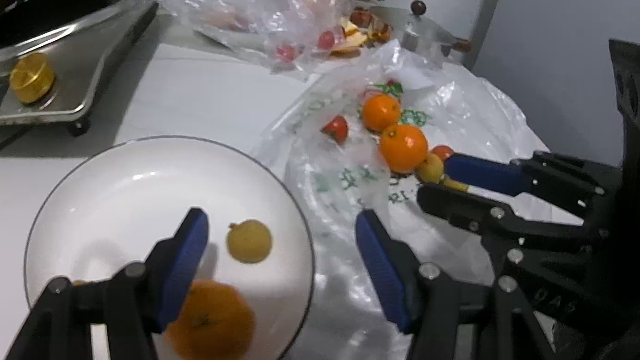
Q: Suppose the left side of the image were blacked out. Would the part of the white plate at x=106, y=177 be hidden?
A: yes
Q: Would the white plate at x=106, y=177 sit on the left once the photo is rotated through 180 degrees?
A: no
